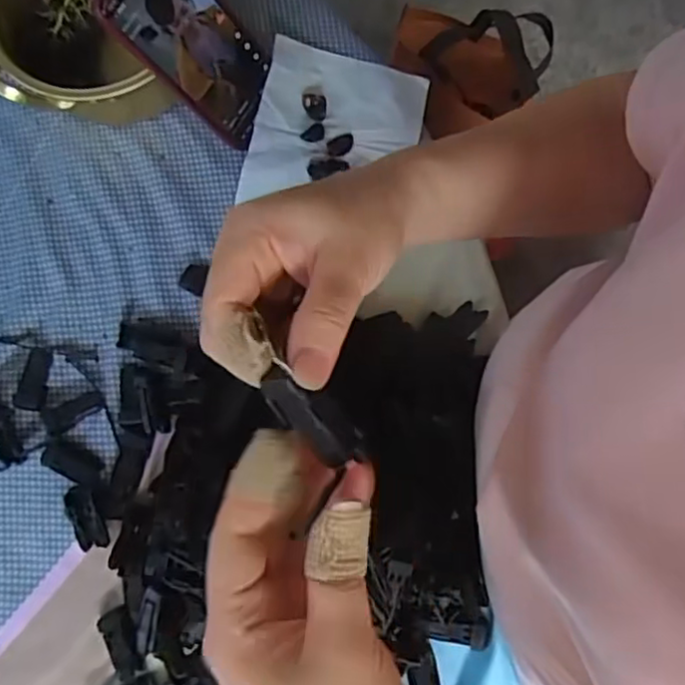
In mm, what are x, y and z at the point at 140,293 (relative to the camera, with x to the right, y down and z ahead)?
(-163, -40, 533)

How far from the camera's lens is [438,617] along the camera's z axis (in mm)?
477

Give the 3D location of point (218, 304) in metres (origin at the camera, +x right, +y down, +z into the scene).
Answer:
(-0.046, -0.014, 0.246)

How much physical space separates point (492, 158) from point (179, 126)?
0.34 metres

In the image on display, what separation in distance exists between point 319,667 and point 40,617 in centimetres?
36.7

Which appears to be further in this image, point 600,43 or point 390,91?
point 600,43

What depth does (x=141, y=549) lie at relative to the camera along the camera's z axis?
1.612 ft

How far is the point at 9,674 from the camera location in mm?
493

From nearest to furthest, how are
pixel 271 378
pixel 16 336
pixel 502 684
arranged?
pixel 271 378
pixel 502 684
pixel 16 336

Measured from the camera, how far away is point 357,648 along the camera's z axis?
8.66 inches

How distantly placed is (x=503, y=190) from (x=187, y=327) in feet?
0.96

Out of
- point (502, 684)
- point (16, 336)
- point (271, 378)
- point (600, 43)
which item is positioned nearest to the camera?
point (271, 378)

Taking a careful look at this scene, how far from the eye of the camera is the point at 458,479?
461 millimetres

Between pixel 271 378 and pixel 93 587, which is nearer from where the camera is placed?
pixel 271 378

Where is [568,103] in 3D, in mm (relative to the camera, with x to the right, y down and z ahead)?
(118, -125, 338)

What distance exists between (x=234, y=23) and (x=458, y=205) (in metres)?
0.30

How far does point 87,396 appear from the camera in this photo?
515 millimetres

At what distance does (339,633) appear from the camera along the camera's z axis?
22.0 centimetres

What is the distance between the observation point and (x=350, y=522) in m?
0.23

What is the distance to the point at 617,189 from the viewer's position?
1.127 ft

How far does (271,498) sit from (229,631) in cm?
4.5

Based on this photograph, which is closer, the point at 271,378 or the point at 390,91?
the point at 271,378

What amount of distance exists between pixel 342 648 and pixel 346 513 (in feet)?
0.13
